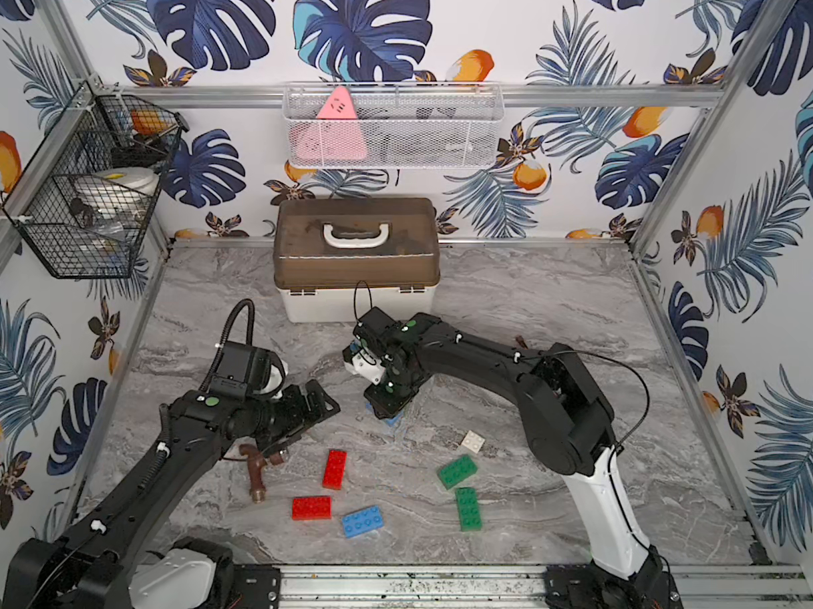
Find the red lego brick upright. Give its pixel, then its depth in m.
(333, 473), 0.867 m
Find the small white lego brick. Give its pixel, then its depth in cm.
(472, 441), 90.4 cm
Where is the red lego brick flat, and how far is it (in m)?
(302, 506), 0.832 m
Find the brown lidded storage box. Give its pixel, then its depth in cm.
(323, 270), 97.2 cm
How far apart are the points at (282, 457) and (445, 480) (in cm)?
28.6
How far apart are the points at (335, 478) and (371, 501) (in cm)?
7.4
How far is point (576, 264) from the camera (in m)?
1.202
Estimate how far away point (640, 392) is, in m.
0.983
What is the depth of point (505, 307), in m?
1.122
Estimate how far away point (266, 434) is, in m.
0.706
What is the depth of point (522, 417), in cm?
56.5
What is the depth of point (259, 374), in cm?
68.9
